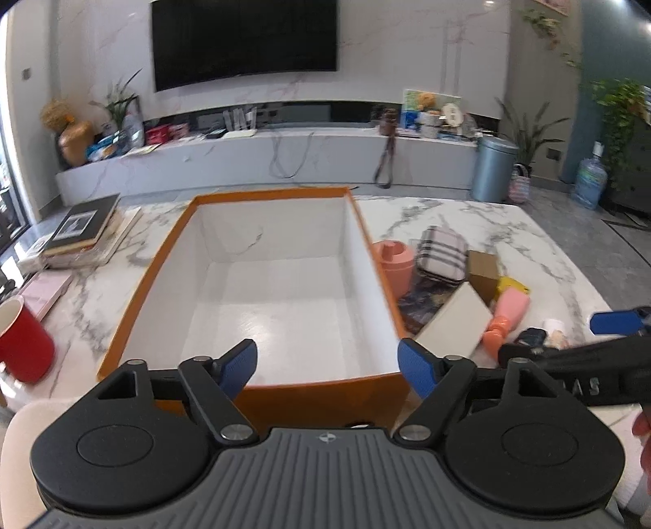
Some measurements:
**Question:** distance from camera to the point at (x=577, y=377)?
**Answer:** ~0.3 ft

**Question:** does the point at (x=173, y=221) sit further than 3.2 ft away from the lens
**Answer:** no

**Question:** camera to the point at (x=446, y=76) distance pls
**Answer:** ~5.2 ft

**Question:** Please give distance of the point at (x=518, y=100) from the point at (x=173, y=221).
**Answer:** ~7.6 ft

